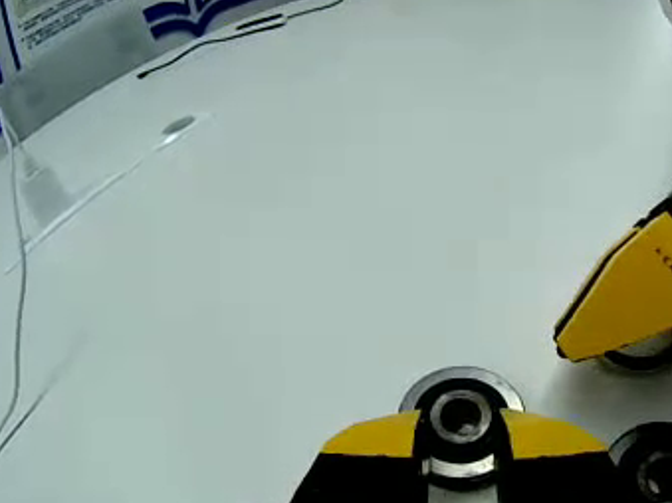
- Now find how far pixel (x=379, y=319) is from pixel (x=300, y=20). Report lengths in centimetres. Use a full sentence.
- As the crow flies, pixel (x=300, y=20) to pixel (x=379, y=319) is 79.7 cm.
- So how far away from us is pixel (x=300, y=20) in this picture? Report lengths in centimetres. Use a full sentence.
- The distance from the camera to pixel (x=300, y=20) is 79.2 cm.
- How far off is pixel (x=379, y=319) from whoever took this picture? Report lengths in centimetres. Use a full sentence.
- Pixel (x=379, y=319) is at a depth of 18.8 cm.
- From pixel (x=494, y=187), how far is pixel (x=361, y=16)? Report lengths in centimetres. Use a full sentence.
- The actual distance between pixel (x=494, y=187) and pixel (x=361, y=16) is close to 62.1 cm.
